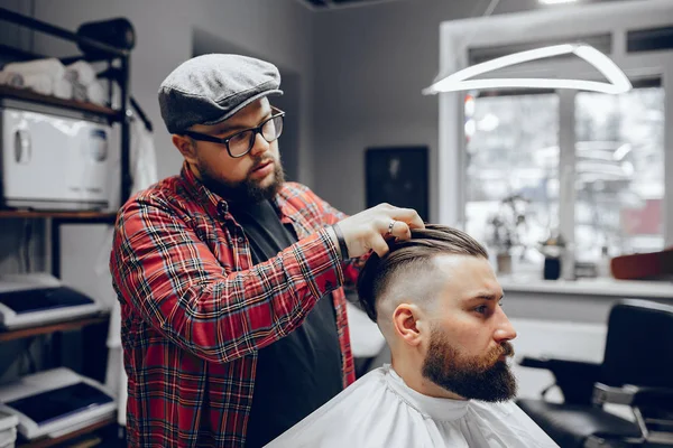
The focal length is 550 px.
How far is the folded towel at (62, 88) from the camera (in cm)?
216.2
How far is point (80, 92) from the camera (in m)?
2.278
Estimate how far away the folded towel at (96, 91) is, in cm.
233.0
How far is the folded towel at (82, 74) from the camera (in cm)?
225.6
